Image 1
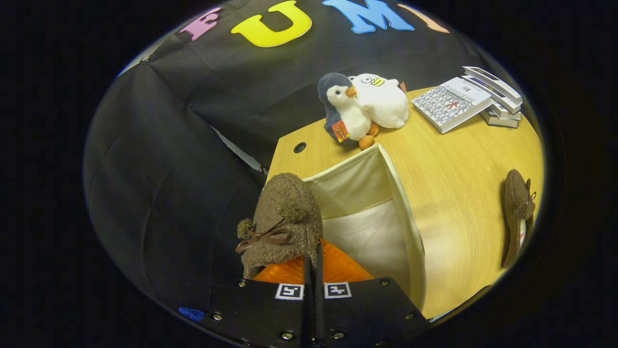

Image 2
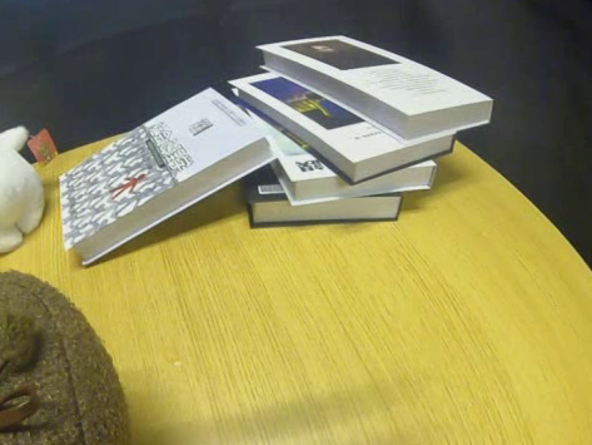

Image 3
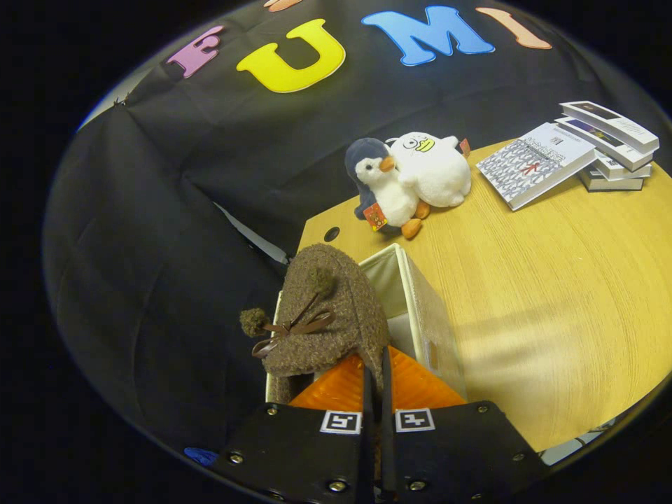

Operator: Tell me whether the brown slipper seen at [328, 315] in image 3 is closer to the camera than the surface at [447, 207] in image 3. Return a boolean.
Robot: true
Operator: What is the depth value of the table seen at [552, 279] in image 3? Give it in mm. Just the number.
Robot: 226
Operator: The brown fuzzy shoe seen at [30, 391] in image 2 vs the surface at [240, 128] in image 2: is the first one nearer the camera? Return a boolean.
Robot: true
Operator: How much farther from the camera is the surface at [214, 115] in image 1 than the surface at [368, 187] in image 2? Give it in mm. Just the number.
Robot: 273
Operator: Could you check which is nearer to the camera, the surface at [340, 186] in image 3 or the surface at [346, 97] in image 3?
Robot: surface at [346, 97] in image 3
